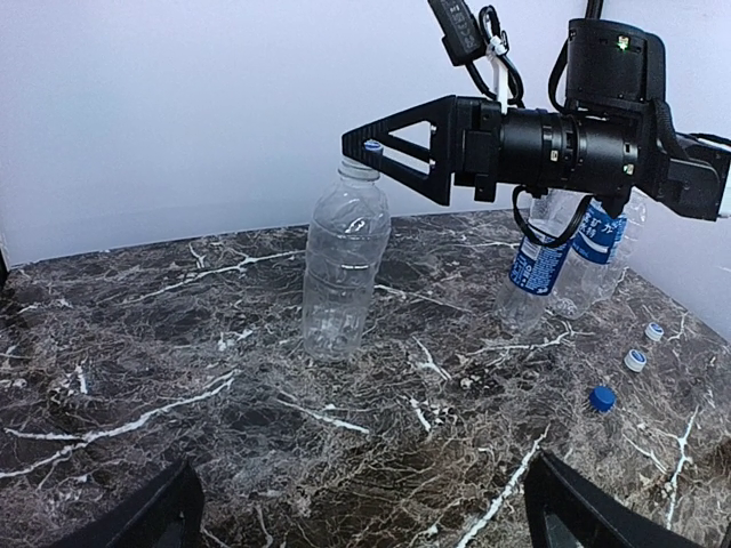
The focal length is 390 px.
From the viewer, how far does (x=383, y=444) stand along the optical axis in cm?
30.6

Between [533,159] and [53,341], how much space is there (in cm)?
47.0

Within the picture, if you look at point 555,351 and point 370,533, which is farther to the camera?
point 555,351

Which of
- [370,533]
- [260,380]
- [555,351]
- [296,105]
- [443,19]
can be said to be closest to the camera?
[443,19]

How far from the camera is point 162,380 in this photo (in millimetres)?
322

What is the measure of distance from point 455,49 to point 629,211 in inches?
18.08

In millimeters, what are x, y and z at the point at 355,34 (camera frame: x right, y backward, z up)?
(0, -528, 372)

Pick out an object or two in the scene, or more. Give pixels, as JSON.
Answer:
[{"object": "unlabelled ribbed clear bottle", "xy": [343, 263]}]

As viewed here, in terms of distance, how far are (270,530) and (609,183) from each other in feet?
1.096

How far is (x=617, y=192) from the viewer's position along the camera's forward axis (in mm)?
230

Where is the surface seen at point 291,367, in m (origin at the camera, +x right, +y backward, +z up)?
(-0.062, -0.367, -0.088)

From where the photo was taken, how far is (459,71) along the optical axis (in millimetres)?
650

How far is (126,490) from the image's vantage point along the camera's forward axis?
0.739 feet

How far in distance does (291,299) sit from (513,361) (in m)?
0.269

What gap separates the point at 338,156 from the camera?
24.97 inches

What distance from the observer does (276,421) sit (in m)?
0.310

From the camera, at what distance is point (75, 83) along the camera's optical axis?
0.376m

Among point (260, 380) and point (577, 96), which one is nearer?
point (577, 96)
